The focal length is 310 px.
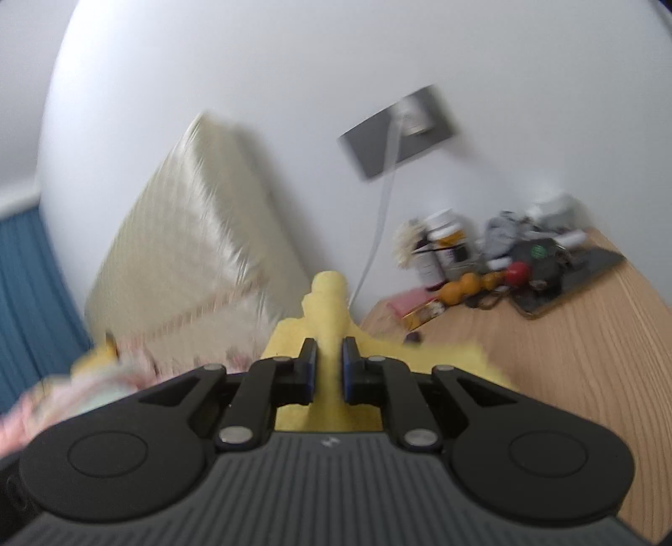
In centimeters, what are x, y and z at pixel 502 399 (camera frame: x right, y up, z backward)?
(4.4, -3.2, -6.6)

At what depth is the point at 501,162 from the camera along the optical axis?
356mm

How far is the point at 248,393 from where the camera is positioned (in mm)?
72

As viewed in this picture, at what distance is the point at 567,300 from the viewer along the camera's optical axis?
227mm

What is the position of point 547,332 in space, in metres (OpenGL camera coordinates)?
(0.180, -0.050, -0.211)

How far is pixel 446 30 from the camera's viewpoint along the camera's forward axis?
1.023ft

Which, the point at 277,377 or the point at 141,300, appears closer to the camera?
the point at 277,377

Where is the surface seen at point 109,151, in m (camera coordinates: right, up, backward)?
(-0.748, 0.410, -0.832)

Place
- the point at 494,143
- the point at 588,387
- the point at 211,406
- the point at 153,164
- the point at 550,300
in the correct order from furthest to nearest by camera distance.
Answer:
1. the point at 153,164
2. the point at 494,143
3. the point at 550,300
4. the point at 588,387
5. the point at 211,406

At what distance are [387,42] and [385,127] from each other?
13.3cm

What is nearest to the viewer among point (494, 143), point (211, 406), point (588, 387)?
point (211, 406)

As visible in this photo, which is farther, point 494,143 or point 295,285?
point 295,285

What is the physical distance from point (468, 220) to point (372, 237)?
0.509 ft

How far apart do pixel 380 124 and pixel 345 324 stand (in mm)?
364

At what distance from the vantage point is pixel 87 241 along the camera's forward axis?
1225mm

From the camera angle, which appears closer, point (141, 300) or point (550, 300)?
point (550, 300)

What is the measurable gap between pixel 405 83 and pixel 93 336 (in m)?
1.870

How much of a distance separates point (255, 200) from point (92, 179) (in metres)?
0.989

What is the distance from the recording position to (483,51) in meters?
0.302

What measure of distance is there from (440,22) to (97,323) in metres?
1.675

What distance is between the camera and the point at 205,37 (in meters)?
0.493

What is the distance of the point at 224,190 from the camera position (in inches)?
19.12

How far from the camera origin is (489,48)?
29.6 centimetres
